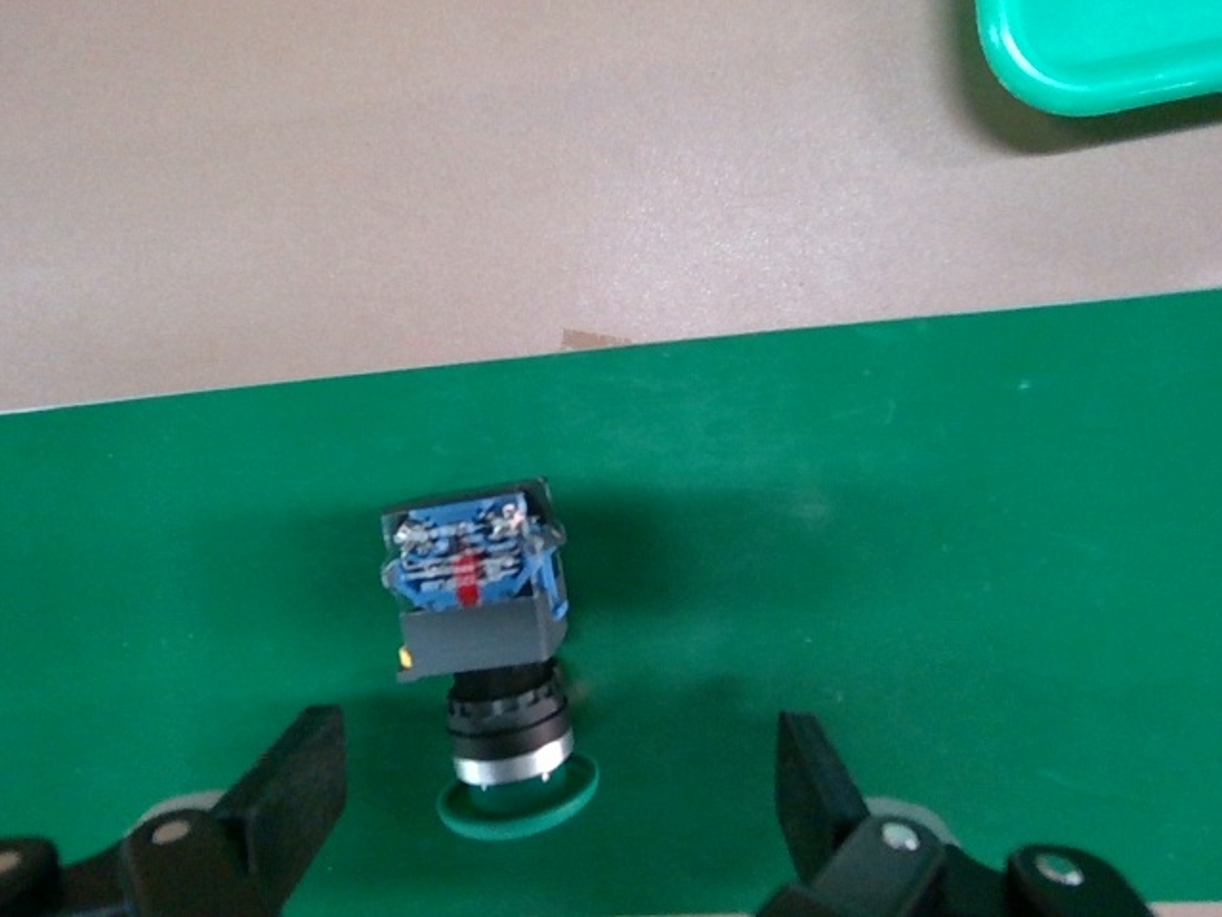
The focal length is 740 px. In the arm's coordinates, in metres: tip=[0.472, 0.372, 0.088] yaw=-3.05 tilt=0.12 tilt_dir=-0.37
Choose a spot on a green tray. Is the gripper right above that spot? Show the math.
Green tray: at (1066, 56)
Where the gripper would land: (571, 718)
Offset right in the picture ≈ 0.145 m
Offset up in the picture ≈ 0.178 m
Picture right, in the arm's axes = (cos(yaw), sin(yaw)) = (cos(-3.05), sin(-3.05)) = (-0.996, -0.091)
Picture up, in the arm's axes = (-sin(yaw), cos(yaw)) = (0.091, -0.996)
Move = offset right · picture right + offset up · picture up = 0.145 · (-0.996, -0.091) + 0.178 · (0.091, -0.996) = (-0.128, -0.190) m
New position = tip + move = (0.472, 0.372) + (-0.128, -0.190) = (0.344, 0.182) m
Length of the move = √((-0.128)² + (-0.190)²) = 0.229 m
Lined up (within 0.02 m)? 0.229 ≥ 0.02, so no
